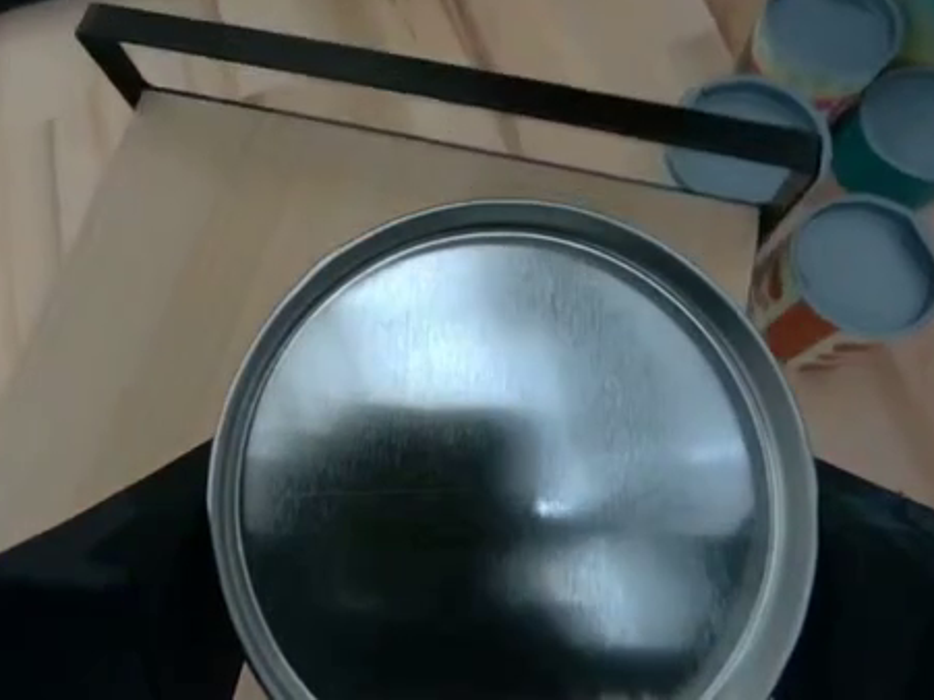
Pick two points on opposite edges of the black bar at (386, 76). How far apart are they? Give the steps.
Physical span ≈ 19.8 cm
Edges: (81, 20), (818, 156)
Span in the image = √((818 − 81)² + (156 − 20)²) = 749 px
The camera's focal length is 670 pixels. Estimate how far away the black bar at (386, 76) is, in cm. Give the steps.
Distance = focal length × physical span ÷ span in the image = 670 × 19.8 ÷ 749 = 17.7 cm
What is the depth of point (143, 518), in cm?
6.7
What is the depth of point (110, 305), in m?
0.20
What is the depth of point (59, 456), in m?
0.18
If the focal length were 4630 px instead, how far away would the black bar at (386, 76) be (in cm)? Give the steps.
Distance = focal length × physical span ÷ span in the image = 4630 × 19.8 ÷ 749 = 122.4 cm
